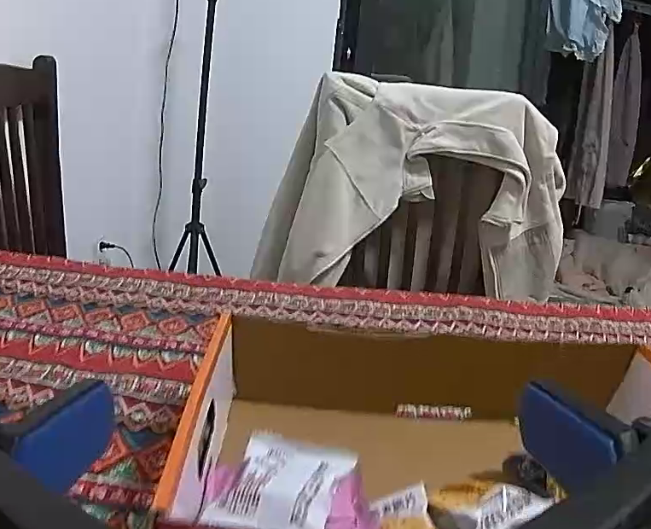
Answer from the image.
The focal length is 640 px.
Depth reading at the spot at pixel 537,183? Roughly is fine.
Roughly 1217 mm.
Depth reading at the spot at pixel 285,466? Roughly is fine.
Roughly 339 mm.
Depth reading at the spot at pixel 17,235? Roughly is fine.
Roughly 1011 mm.
Depth reading at the spot at pixel 23,8? Roughly is fine.
Roughly 977 mm.
Depth reading at the spot at pixel 384,57? Roughly is fine.
Roughly 2033 mm.
